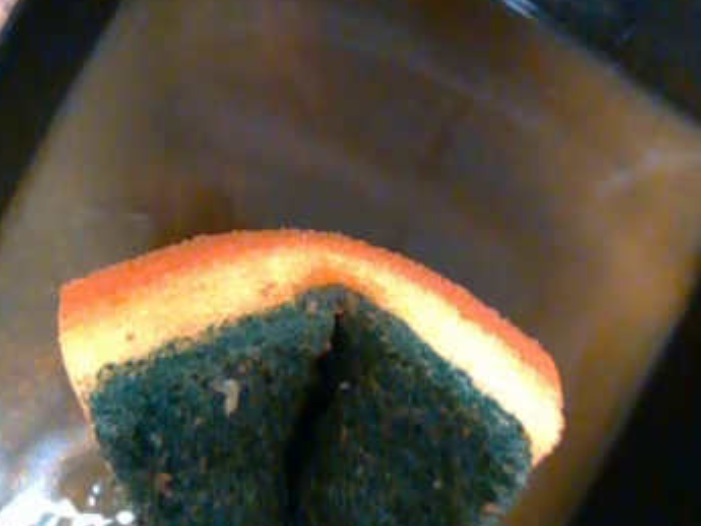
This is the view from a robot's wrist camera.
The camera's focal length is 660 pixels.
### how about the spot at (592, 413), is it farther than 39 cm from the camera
No

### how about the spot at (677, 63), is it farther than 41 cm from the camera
No

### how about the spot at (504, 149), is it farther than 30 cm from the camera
No

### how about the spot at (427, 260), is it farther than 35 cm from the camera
No

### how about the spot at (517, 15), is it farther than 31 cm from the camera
No

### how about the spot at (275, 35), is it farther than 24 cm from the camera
No

